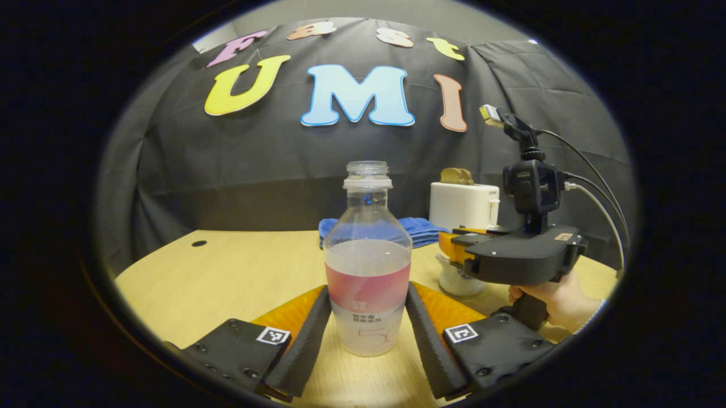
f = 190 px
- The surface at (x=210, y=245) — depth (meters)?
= 0.401
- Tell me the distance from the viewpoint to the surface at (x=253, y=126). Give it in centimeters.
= 47.0
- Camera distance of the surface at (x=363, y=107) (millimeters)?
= 509
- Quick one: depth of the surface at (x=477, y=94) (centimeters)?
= 55.0
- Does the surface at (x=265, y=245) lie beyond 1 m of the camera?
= No.
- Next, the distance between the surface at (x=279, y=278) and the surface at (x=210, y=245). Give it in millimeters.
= 336
